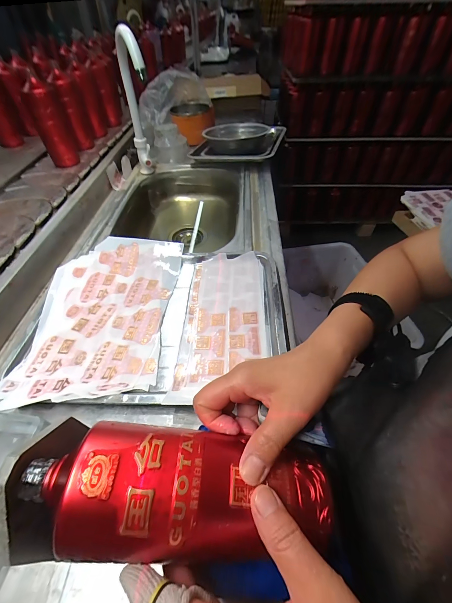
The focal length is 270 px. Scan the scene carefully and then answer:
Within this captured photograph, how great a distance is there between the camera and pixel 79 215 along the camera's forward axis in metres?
0.664

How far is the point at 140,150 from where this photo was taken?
0.795m

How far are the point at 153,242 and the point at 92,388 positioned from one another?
0.954 ft

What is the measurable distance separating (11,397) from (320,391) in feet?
1.214

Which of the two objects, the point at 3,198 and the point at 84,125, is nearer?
the point at 3,198

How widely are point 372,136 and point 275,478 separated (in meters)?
1.867

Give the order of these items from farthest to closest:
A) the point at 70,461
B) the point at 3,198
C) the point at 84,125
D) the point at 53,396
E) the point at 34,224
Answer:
the point at 84,125 → the point at 3,198 → the point at 34,224 → the point at 53,396 → the point at 70,461

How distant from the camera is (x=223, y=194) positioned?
87.3 centimetres

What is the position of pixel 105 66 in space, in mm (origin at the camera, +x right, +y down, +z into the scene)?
(-443, -860, 984)

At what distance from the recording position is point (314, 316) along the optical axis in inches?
50.04

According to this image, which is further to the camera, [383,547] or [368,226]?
[368,226]

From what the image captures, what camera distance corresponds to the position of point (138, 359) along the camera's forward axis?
1.254ft

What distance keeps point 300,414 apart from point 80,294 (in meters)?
0.429

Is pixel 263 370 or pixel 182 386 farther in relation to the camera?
pixel 182 386

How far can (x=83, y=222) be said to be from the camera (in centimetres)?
67.7

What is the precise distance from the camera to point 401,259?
33.3 cm

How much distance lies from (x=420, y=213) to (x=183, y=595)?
1.319 metres

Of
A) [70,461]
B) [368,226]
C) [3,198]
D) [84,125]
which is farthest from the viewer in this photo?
[368,226]

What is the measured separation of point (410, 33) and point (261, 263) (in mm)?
1611

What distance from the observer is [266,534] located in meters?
0.160

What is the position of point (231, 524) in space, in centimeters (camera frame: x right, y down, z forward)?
(0.4, 14.9, 17.9)

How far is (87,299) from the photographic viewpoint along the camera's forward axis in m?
0.467

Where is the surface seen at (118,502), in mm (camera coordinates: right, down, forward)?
(-66, 124, 166)
